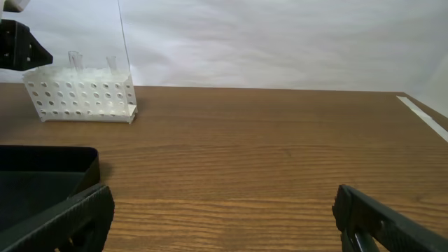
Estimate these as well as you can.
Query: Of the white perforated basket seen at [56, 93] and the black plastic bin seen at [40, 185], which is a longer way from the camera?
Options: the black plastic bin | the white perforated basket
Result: the white perforated basket
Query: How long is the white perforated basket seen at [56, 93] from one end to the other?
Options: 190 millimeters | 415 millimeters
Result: 190 millimeters
